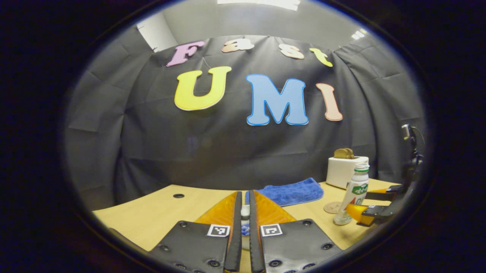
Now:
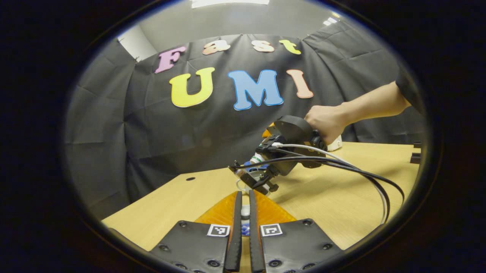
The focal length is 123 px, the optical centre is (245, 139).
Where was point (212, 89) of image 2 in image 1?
[223, 93]
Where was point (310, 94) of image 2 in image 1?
[340, 116]
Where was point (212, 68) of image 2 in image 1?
[229, 68]
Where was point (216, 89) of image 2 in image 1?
[229, 94]
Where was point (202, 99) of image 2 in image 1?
[209, 103]
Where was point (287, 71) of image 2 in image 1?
[317, 85]
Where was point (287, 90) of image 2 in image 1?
[314, 107]
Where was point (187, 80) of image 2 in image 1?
[197, 78]
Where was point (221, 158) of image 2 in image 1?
[220, 178]
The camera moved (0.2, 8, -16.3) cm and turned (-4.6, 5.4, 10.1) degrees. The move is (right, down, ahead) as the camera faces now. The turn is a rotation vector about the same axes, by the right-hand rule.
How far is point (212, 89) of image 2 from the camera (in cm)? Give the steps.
Same point in image 1: (223, 93)
Lens distortion: too large to triangulate
Depth by eye ≈ 73.8 cm
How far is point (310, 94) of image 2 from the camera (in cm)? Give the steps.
Same point in image 1: (340, 116)
Lens distortion: too large to triangulate
Depth by eye ≈ 82.8 cm
